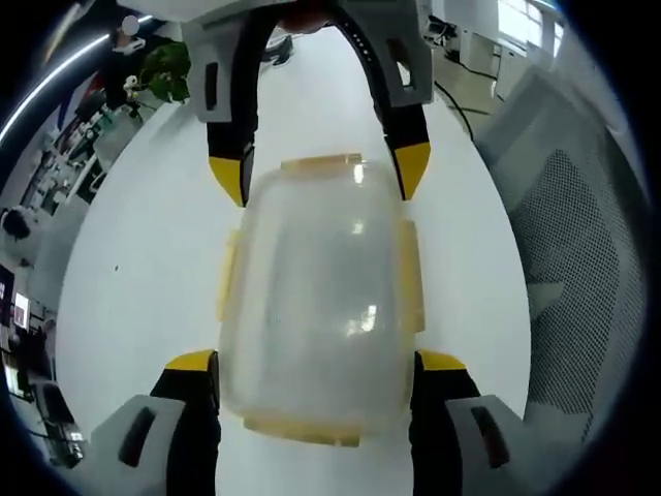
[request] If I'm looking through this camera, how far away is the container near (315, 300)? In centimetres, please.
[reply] It's roughly 15.2 centimetres from the lens.
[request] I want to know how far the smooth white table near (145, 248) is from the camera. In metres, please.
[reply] Its depth is about 0.269 metres.
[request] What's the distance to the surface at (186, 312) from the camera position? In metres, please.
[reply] It's about 0.206 metres away.
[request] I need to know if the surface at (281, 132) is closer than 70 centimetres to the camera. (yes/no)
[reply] yes
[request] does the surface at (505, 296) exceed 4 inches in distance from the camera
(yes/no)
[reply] yes
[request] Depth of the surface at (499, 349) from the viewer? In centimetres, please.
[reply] It's 13.3 centimetres away.
